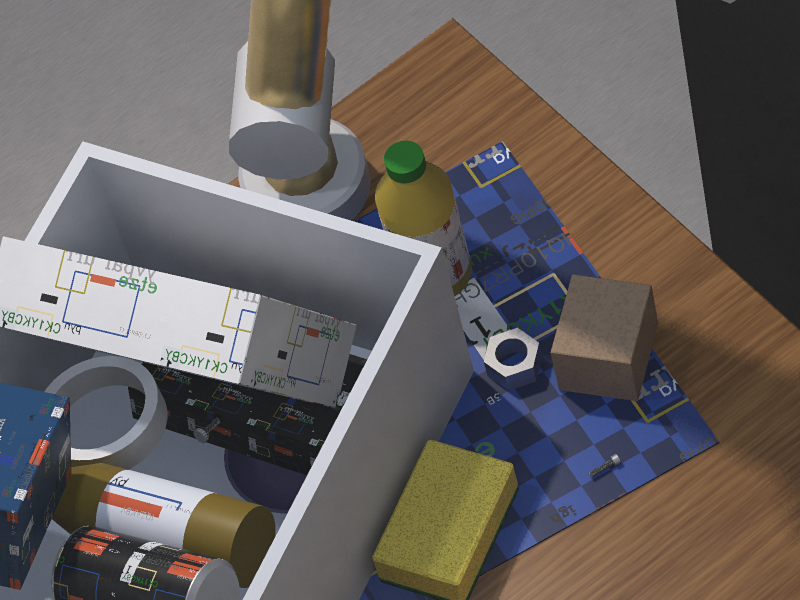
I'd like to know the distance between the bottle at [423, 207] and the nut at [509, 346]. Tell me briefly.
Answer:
They're about 0.13m apart.
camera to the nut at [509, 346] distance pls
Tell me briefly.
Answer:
Approximately 2.69m.
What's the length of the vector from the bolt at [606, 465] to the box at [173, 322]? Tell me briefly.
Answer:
I'd say 0.36m.
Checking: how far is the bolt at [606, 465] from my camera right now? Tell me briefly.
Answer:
About 2.63m.
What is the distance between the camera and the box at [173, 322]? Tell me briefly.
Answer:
2.49m or so.
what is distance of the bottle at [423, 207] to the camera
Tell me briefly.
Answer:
The depth is 2.64m.
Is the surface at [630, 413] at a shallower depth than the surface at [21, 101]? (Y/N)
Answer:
Y.
